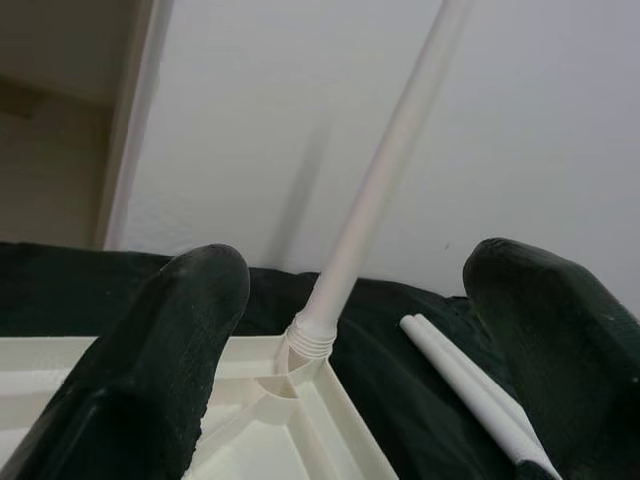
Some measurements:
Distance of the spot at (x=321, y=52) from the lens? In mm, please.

I'd estimate 450 millimetres.

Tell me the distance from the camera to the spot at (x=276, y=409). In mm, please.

Around 346 millimetres.

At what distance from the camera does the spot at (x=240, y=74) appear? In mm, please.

Looks like 426 millimetres.

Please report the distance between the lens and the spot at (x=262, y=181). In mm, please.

I'd estimate 487 millimetres.

